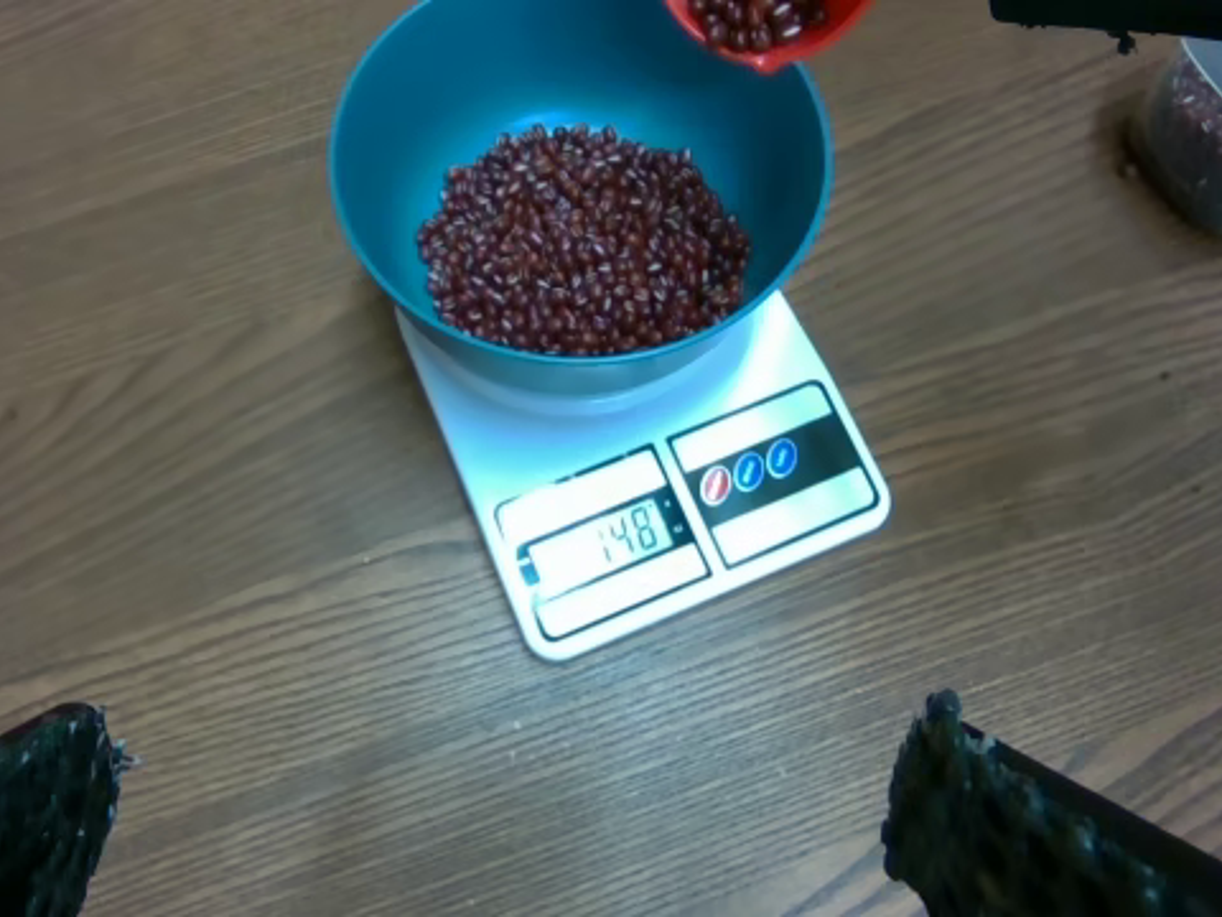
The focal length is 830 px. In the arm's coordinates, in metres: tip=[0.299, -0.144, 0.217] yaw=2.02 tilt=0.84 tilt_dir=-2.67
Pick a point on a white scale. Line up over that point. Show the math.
White scale: at (721, 520)
Where the gripper would land: (525, 782)
Gap right in the picture ≈ 0.074 m
Gap up in the picture ≈ 0.094 m
Picture right, in the arm's axes = (cos(yaw), sin(yaw)) = (cos(2.02), sin(2.02)) = (-0.434, 0.901)
Picture up, in the arm's axes = (-sin(yaw), cos(yaw)) = (-0.901, -0.434)
Move = gap right · picture right + gap up · picture up = 0.074 · (-0.434, 0.901) + 0.094 · (-0.901, -0.434) = (-0.117, 0.026) m
New position = tip + move = (0.299, -0.144) + (-0.117, 0.026) = (0.182, -0.118) m
Length of the move = √((-0.117)² + 0.026²) = 0.120 m
Lined up to begin with (within 0.02 m)? 0.120 ≥ 0.02, so no
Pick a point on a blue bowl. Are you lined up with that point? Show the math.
Blue bowl: at (367, 154)
Where the gripper would land: (525, 782)
Gap right in the picture ≈ -0.057 m
Gap up in the picture ≈ 0.209 m
Picture right, in the arm's axes = (cos(yaw), sin(yaw)) = (cos(2.02), sin(2.02)) = (-0.434, 0.901)
Picture up, in the arm's axes = (-sin(yaw), cos(yaw)) = (-0.901, -0.434)
Move = gap right · picture right + gap up · picture up = -0.057 · (-0.434, 0.901) + 0.209 · (-0.901, -0.434) = (-0.164, -0.142) m
New position = tip + move = (0.299, -0.144) + (-0.164, -0.142) = (0.135, -0.286) m
Length of the move = √((-0.164)² + (-0.142)²) = 0.217 m
Lined up (within 0.02 m)? 0.217 ≥ 0.02, so no
